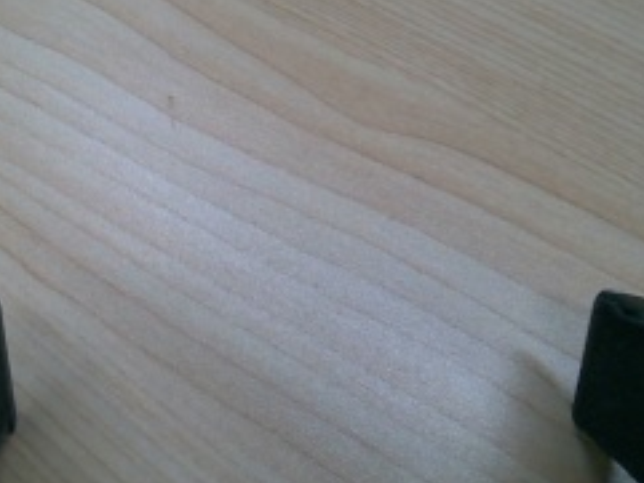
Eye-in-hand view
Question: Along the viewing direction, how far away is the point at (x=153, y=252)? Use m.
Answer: 0.108 meters, roughly.

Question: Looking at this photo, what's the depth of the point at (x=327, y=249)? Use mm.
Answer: It's about 113 millimeters away.

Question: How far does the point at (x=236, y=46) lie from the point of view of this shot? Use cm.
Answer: Around 13.7 centimeters.

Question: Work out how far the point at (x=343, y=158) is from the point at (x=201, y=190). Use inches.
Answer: About 1.2 inches apart.

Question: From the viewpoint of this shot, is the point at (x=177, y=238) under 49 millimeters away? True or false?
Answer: False.

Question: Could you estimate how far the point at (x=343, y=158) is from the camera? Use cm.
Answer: About 12.4 centimeters from the camera.

